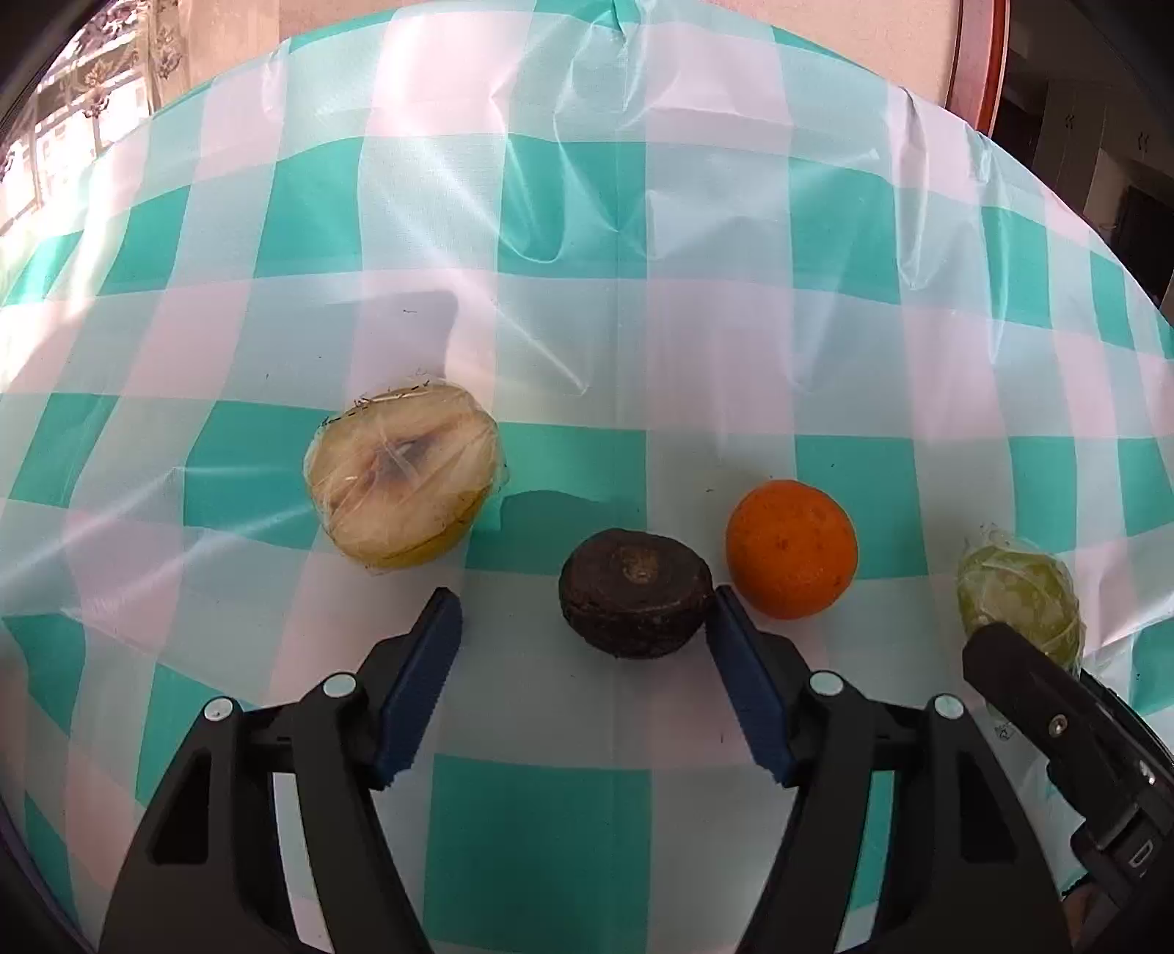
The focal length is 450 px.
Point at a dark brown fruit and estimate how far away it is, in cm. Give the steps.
Pixel: (633, 602)
Opposite edges: (561, 572), (706, 617)
Apparent size = √((706 - 561)² + (617 - 572)²) = 152 px
Real size ≈ 3.8 cm
Depth = focal length × real size / apparent size = 450 × 3.8 / 152 = 11.2 cm
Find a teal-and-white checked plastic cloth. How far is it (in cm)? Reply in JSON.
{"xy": [571, 219], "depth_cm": 14.7}
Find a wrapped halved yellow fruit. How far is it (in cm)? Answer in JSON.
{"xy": [402, 478], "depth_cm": 12.1}
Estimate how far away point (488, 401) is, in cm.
16.2
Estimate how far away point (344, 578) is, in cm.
12.9
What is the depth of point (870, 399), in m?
0.154
